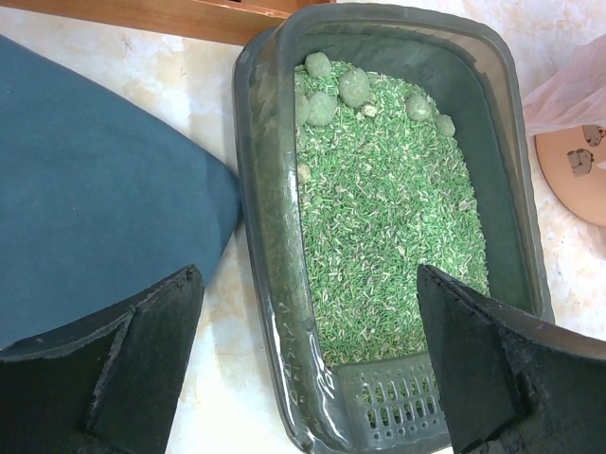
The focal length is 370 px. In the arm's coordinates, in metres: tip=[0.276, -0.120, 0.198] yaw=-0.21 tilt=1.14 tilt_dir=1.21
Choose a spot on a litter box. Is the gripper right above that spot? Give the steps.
Litter box: pixel (380, 406)
Going straight down, the gripper lands at: (261, 293)
Gap right in the picture ≈ 0.085 m
Gap up in the picture ≈ -0.077 m
Picture right, in the arm's axes = (cos(yaw), sin(yaw)) = (cos(-0.21), sin(-0.21)) = (0.978, -0.208)
Picture up, in the arm's axes = (-sin(yaw), cos(yaw)) = (0.208, 0.978)
Move = gap right * picture right + gap up * picture up = 0.085 * (0.978, -0.208) + (-0.077) * (0.208, 0.978) = (0.067, -0.093) m
Goal = tip + move = (0.276, -0.120) + (0.067, -0.093) = (0.343, -0.213) m
Length of the move = sqrt(0.067^2 + (-0.093)^2) = 0.115 m
Lined up (within 0.02 m)? 0.115 >= 0.02, so no
